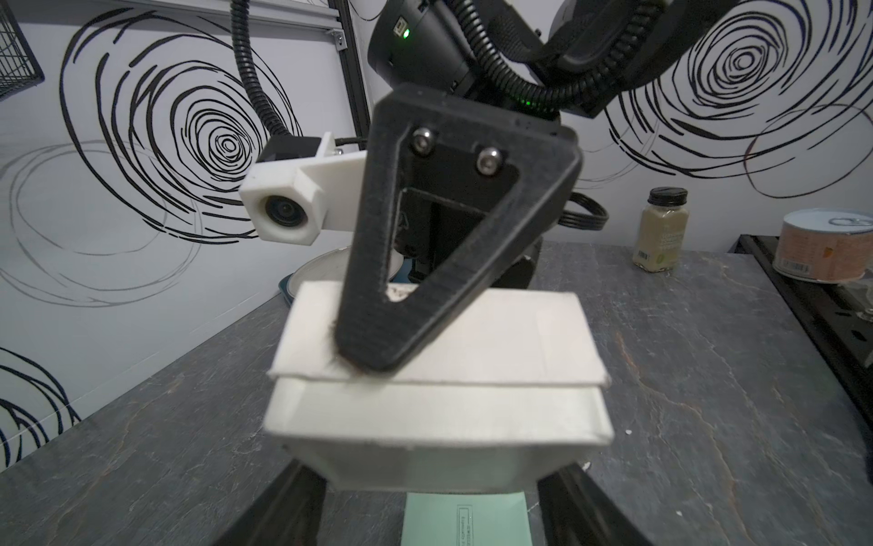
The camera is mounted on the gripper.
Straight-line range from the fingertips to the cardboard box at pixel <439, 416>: 0.039 metres.
